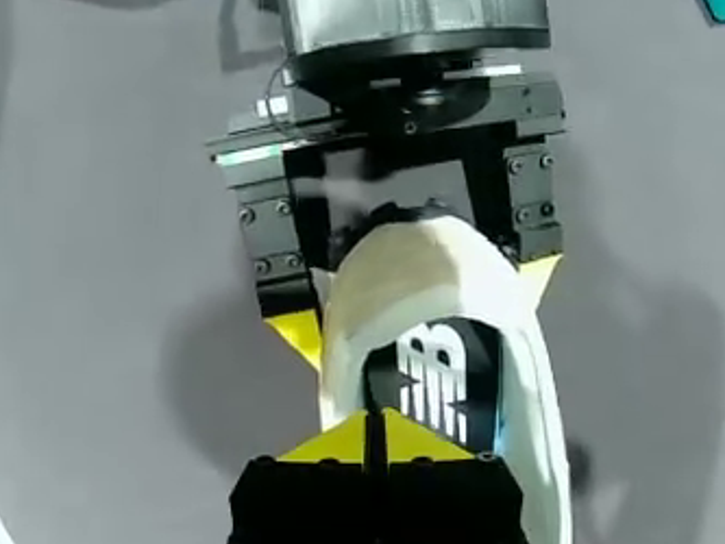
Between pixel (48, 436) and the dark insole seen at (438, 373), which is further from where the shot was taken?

Pixel (48, 436), by depth.

